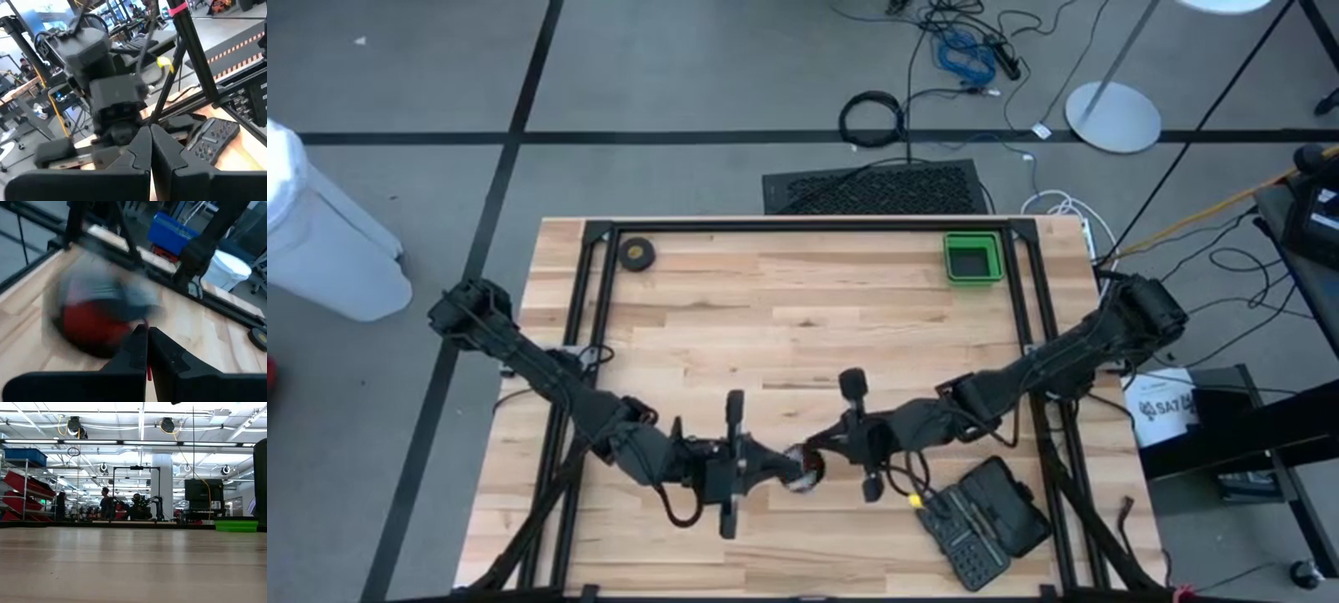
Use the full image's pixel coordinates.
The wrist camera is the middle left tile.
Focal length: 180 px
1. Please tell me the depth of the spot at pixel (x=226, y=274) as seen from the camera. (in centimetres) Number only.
154.0
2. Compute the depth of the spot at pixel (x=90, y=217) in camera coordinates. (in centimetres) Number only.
233.1
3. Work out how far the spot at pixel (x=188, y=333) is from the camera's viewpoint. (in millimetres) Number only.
457
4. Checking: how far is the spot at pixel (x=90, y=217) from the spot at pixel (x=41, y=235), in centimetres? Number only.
77.5
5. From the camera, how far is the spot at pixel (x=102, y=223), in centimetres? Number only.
230.2
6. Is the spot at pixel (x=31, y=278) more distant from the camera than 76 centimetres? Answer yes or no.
No.
